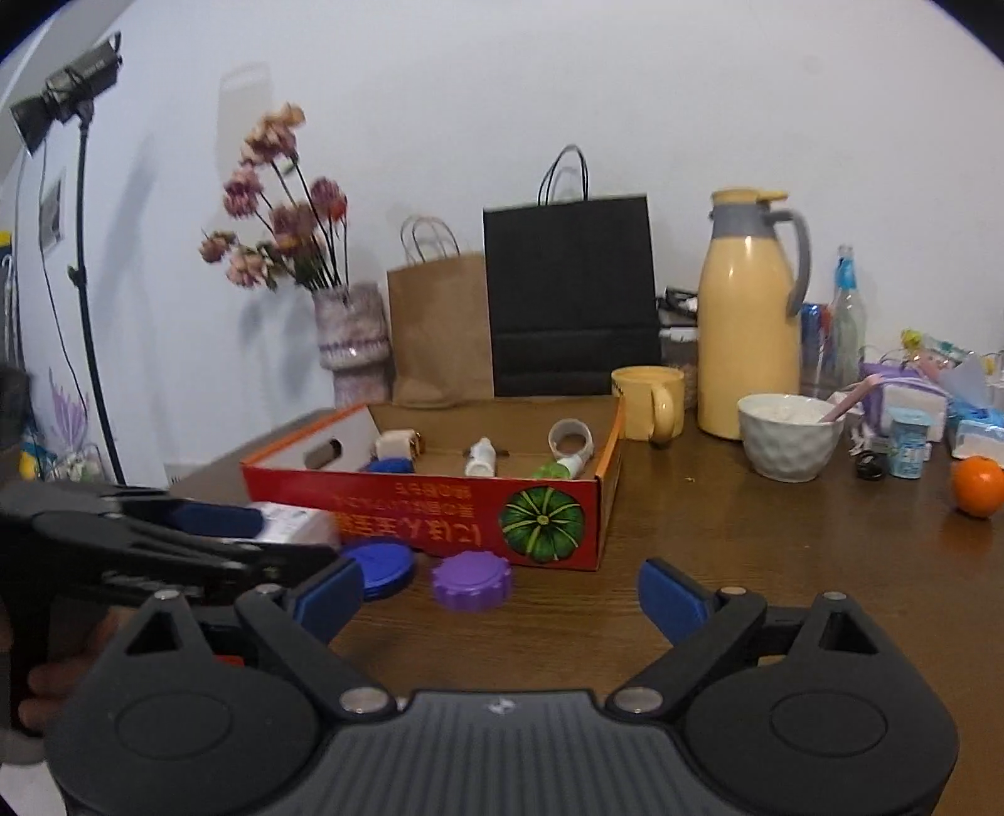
1. If the yellow mug at pixel (650, 402) rolls and bumps the flower vase at pixel (352, 339), does the flower vase at pixel (352, 339) get pushed right or left as the camera sees it?
left
2. Turning the image 90 degrees counterclockwise, in which half would the yellow thermos at pixel (747, 314) land, bottom or top?
top
3. Turning the camera which way, right or left, would fail to move the yellow thermos at pixel (747, 314) toward the centre of the frame?
left
4. To tow the white bowl at pixel (788, 437) closer to the centre of the photo, which side of it should the rope be tied to, left or right?
left
5. In top-left-origin pixel coordinates, would checking whether the y of the yellow thermos at pixel (747, 314) exceeds the y of the purple lid at pixel (471, 581) return true?
no
